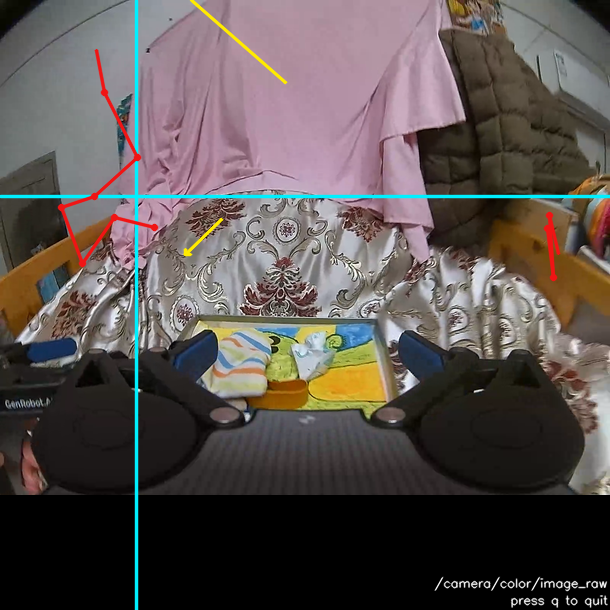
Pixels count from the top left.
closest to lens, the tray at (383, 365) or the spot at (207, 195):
the tray at (383, 365)
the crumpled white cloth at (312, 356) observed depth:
39.7 cm
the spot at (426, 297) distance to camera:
58.8 cm
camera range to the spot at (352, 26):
75.2 cm
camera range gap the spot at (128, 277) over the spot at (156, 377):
49.3 cm
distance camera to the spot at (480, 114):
50.0 cm
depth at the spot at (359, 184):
89.6 cm
